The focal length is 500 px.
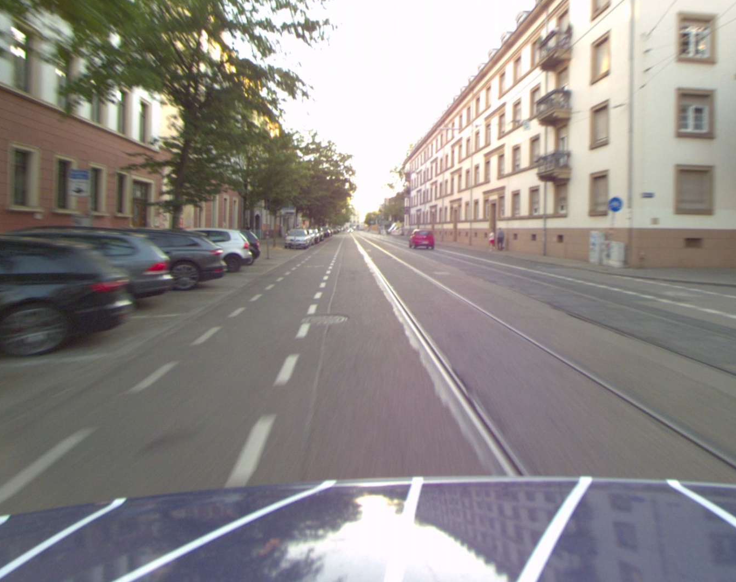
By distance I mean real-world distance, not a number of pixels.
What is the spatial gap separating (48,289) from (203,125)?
883 centimetres

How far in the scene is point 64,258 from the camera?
6.88m

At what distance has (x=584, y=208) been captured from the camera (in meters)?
23.3

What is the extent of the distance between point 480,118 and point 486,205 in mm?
8109

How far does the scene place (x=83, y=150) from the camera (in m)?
18.7

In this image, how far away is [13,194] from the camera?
51.5 ft

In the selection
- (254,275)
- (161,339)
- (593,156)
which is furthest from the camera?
(593,156)

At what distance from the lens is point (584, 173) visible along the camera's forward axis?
2313 cm

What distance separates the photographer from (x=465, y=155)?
48.3 metres

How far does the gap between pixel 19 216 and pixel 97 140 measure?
211 inches

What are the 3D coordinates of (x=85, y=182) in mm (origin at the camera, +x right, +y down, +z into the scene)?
(-7591, -3043, 14199)

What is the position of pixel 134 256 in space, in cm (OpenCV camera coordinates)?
(-419, -68, 962)

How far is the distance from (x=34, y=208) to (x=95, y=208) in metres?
4.20

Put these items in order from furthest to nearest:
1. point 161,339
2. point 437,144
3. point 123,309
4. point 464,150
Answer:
point 437,144, point 464,150, point 161,339, point 123,309

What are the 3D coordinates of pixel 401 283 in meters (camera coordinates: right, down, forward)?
(1.09, -0.28, 14.66)

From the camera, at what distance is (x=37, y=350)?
21.4ft

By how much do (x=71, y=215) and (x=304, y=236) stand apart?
19411 mm

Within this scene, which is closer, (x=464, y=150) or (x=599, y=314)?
(x=599, y=314)

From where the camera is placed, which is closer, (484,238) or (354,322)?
(354,322)

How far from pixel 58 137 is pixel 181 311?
10737 millimetres

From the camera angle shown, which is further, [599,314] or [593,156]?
[593,156]

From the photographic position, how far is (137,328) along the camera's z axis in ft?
29.7

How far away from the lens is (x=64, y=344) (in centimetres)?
681
